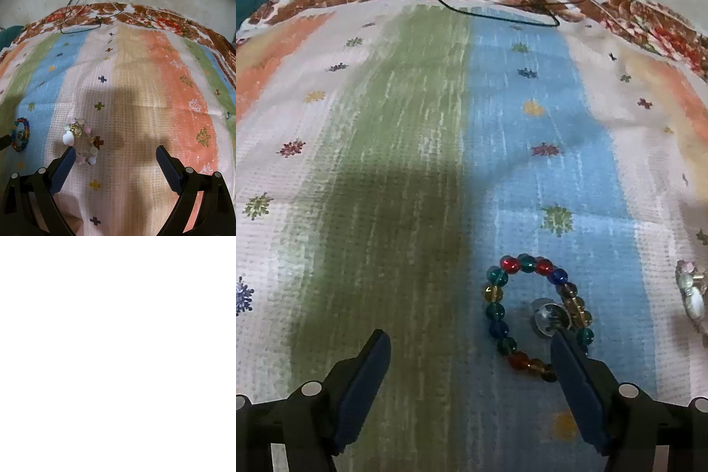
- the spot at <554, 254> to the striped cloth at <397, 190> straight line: 99 mm.
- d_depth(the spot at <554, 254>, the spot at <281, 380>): 52 mm.
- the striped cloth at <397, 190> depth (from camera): 165 mm.
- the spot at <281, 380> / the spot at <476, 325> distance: 106 mm.
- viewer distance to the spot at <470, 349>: 128 mm.
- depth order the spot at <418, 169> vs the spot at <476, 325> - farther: The spot at <418, 169>.
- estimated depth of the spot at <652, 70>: 331 mm.
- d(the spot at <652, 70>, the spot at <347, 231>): 488 mm.
